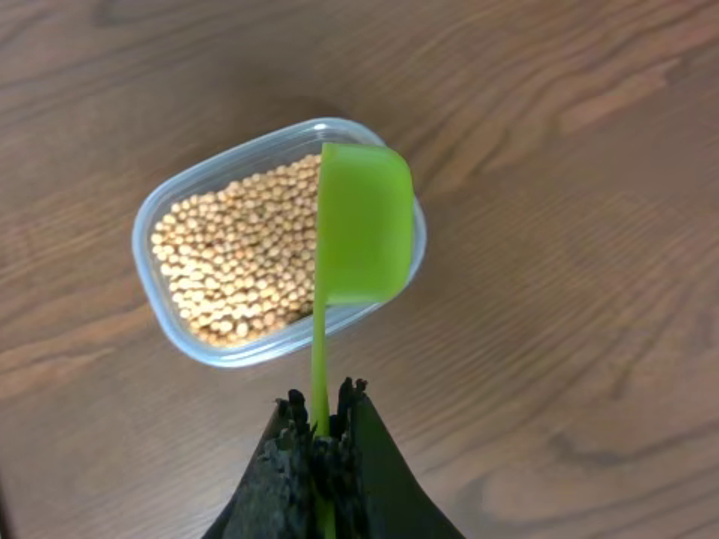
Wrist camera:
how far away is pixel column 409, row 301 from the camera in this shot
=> 343 mm
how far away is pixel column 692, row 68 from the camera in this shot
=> 409 mm
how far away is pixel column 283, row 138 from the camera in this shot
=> 287 mm
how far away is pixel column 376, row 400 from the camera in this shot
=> 327 mm
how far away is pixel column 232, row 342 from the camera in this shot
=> 271 mm
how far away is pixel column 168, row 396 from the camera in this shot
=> 313 mm
